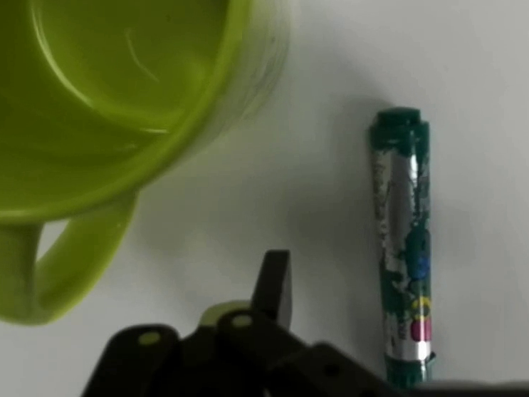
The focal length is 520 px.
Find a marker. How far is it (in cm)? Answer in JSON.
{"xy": [403, 233], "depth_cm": 17.3}
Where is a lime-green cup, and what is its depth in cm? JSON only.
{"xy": [213, 102], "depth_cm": 8.5}
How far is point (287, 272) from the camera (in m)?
0.14
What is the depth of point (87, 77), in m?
0.17
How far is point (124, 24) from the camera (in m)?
0.17
